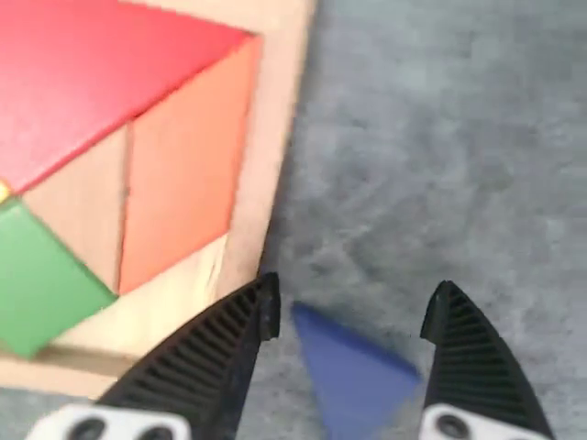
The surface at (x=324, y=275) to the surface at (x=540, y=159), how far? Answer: Straight line: 0.068 m.
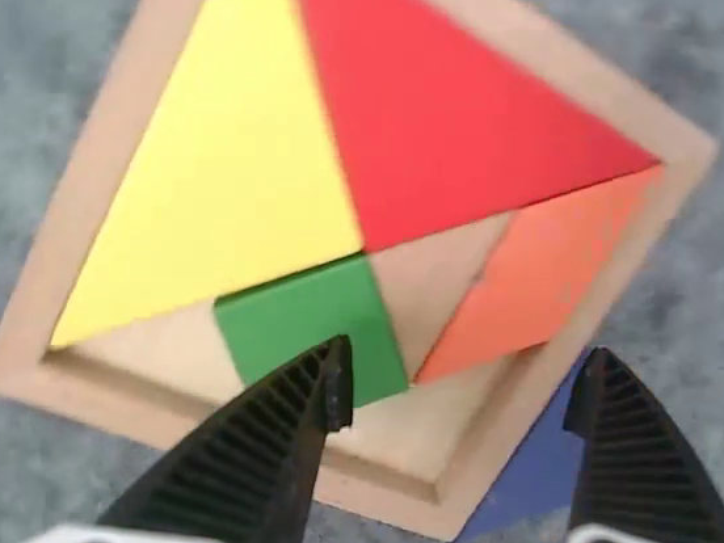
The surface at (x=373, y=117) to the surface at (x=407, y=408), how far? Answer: Straight line: 0.075 m.
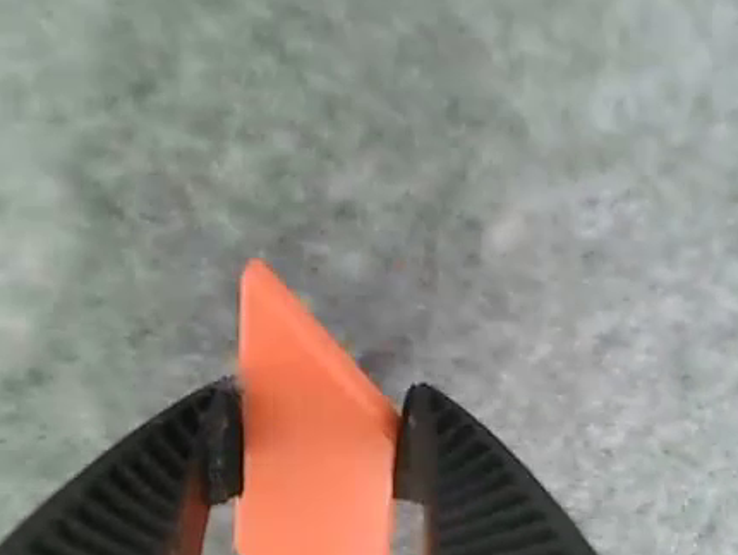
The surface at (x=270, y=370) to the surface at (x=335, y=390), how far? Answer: Straight line: 0.011 m.
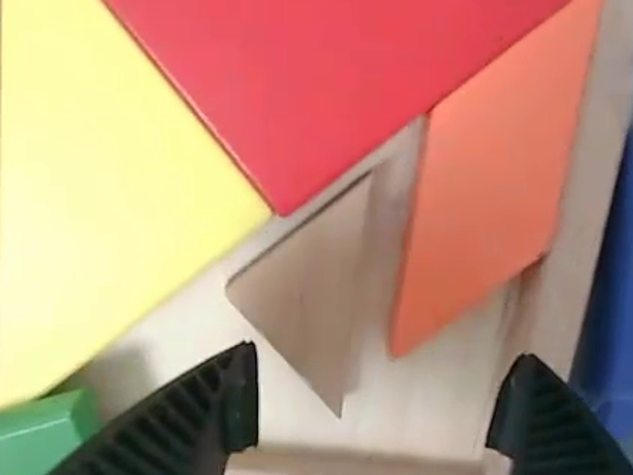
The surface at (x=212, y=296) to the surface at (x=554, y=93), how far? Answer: Straight line: 0.075 m.
